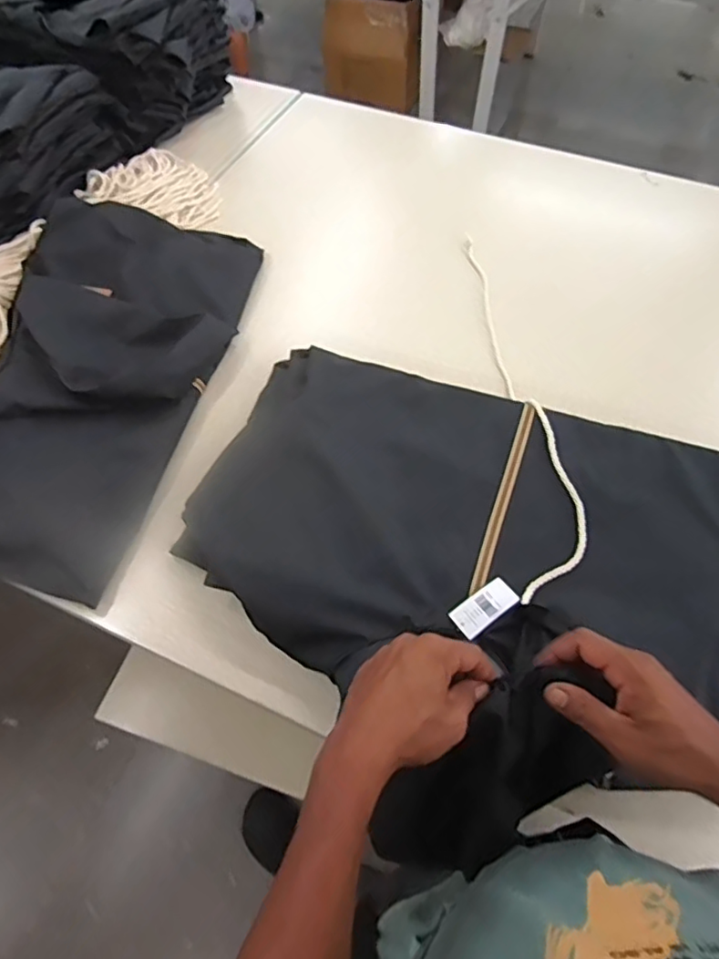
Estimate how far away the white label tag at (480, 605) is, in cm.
60.6
